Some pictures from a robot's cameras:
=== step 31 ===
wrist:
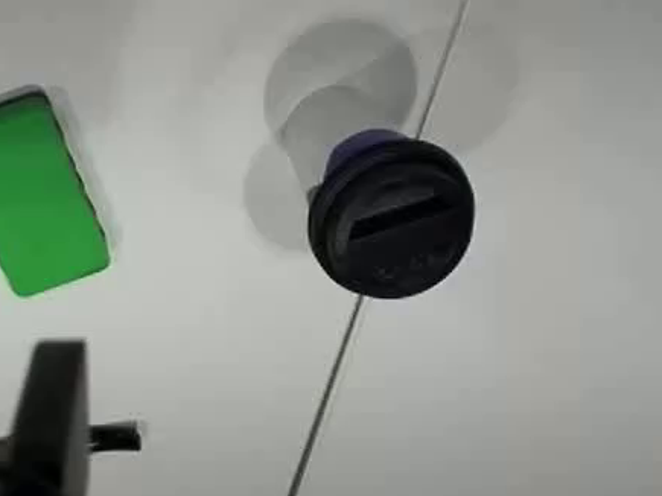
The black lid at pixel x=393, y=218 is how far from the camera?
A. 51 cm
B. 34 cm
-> A. 51 cm
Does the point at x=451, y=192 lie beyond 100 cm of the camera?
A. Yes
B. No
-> B. No
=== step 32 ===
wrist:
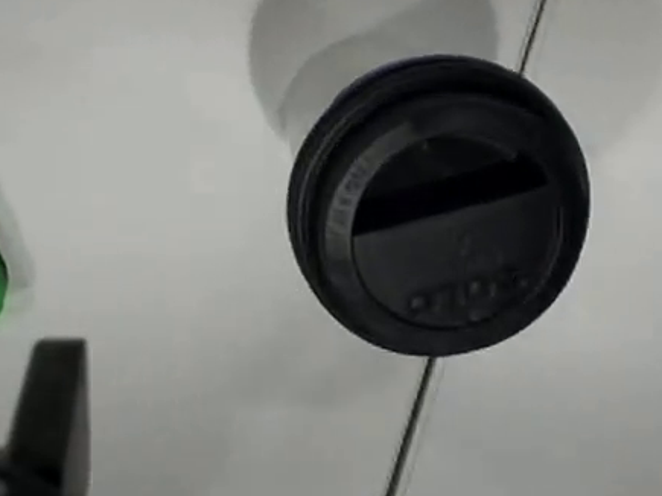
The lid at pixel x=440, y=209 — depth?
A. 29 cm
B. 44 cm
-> A. 29 cm
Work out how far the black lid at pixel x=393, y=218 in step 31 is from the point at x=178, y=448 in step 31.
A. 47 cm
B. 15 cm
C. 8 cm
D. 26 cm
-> D. 26 cm
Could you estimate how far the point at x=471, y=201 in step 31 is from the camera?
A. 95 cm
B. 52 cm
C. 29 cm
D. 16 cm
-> B. 52 cm
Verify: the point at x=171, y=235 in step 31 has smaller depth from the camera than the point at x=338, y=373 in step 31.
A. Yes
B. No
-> A. Yes
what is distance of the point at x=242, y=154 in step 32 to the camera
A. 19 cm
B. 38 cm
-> B. 38 cm
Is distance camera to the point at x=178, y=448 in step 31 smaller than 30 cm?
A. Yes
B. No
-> B. No
